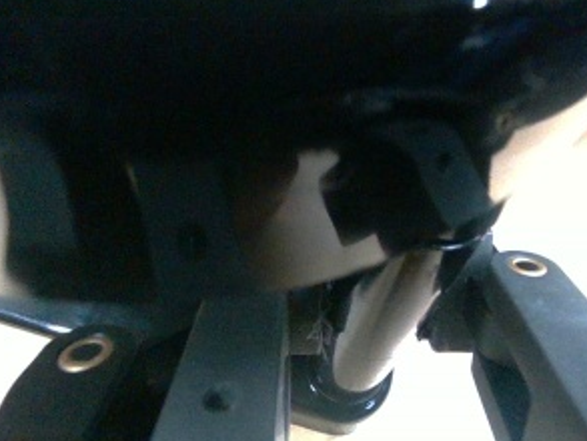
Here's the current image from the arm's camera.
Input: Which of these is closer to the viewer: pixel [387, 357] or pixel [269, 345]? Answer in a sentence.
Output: Of pixel [387, 357] and pixel [269, 345], the shallower in depth is pixel [269, 345].
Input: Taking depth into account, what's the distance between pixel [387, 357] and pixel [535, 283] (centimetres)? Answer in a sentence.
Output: The 3D distance between pixel [387, 357] and pixel [535, 283] comes to 3.8 centimetres.
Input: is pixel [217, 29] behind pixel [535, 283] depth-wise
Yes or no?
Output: No
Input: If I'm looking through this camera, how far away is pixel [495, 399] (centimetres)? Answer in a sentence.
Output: Looking through the camera, pixel [495, 399] is about 7.0 centimetres away.
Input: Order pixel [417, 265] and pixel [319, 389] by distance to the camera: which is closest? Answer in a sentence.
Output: Comparing pixel [417, 265] with pixel [319, 389], the nearer to the camera is pixel [417, 265].
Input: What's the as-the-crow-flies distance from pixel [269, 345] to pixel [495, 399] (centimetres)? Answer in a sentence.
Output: In the real scene, pixel [269, 345] and pixel [495, 399] are separated by 4.0 centimetres, point to point.
